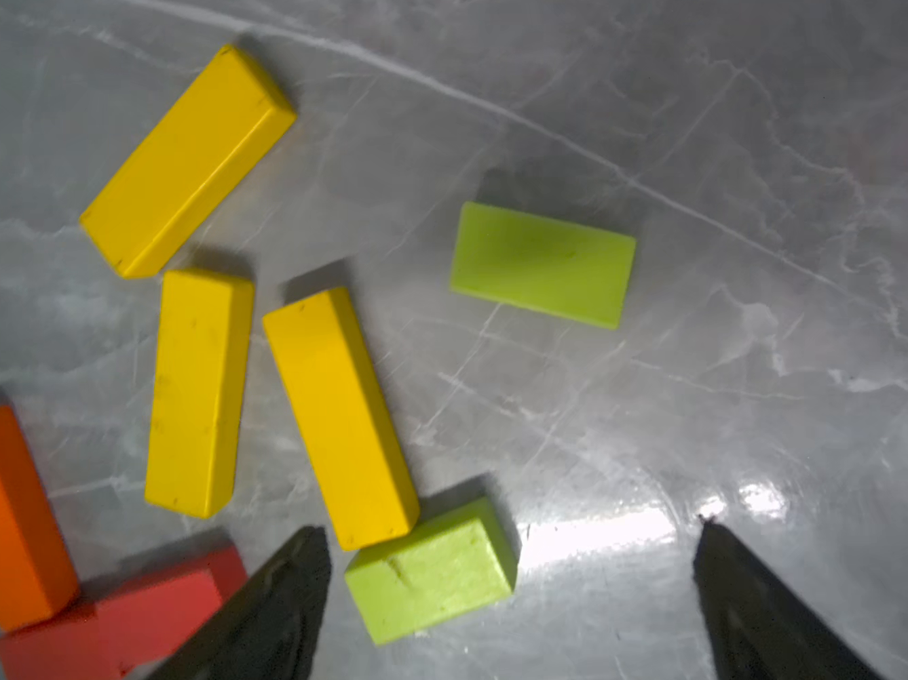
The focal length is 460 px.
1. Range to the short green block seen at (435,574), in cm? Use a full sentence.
Measured from the camera, the short green block seen at (435,574) is 17.3 cm away.
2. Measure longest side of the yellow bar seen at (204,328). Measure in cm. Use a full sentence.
The true length of the yellow bar seen at (204,328), not its pixel size, is 9.4 cm.
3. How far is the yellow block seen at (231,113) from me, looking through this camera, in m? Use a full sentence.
In this image, the depth of the yellow block seen at (231,113) is roughly 0.171 m.
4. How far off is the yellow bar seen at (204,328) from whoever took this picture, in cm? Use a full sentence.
In this image, the depth of the yellow bar seen at (204,328) is roughly 18.0 cm.
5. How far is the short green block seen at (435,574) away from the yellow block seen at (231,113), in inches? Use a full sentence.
Going straight from the short green block seen at (435,574) to the yellow block seen at (231,113) covers 7.1 in.
